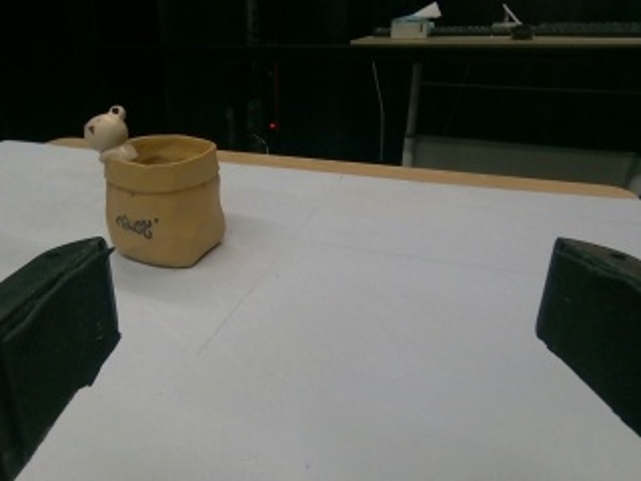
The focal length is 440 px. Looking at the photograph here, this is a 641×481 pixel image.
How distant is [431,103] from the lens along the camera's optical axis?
1.66m

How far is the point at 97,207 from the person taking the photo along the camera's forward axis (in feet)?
1.30

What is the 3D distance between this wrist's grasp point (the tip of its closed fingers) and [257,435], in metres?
0.11

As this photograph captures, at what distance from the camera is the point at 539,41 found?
3.599ft

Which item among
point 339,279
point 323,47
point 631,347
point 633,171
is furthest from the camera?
point 633,171

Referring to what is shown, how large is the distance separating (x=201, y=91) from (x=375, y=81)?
65.1 cm

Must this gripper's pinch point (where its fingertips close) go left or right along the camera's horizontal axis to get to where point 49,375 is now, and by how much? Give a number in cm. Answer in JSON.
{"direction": "left", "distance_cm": 4.4}

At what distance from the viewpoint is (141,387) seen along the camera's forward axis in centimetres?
20.6

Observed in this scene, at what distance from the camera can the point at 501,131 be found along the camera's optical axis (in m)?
1.63

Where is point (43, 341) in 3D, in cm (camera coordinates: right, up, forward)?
(-4.3, -1.6, 6.5)

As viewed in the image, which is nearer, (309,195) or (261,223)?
(261,223)

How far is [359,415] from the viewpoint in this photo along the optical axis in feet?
0.64

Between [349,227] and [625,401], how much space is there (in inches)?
11.27

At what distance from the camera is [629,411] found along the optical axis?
0.251 ft

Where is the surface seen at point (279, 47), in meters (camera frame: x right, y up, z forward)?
(-0.110, 0.510, 1.140)

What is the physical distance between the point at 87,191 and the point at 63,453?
1.047 ft

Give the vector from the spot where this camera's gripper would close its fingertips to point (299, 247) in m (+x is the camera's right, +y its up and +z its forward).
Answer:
(-0.017, 0.001, 0.217)

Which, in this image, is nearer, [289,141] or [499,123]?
[499,123]

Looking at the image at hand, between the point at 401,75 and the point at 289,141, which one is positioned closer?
the point at 401,75

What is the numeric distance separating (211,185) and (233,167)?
205 millimetres

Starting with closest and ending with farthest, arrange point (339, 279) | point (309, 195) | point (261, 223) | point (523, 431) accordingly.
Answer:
point (523, 431) → point (339, 279) → point (261, 223) → point (309, 195)

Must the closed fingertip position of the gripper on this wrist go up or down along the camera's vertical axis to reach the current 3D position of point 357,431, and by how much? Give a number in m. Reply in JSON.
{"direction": "down", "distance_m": 0.075}

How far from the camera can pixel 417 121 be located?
66.50 inches

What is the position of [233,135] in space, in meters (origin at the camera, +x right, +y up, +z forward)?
(-0.383, 0.460, 1.881)

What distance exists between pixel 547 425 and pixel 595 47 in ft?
3.38

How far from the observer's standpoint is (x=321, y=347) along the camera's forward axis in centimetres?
23.3

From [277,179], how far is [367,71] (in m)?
1.35
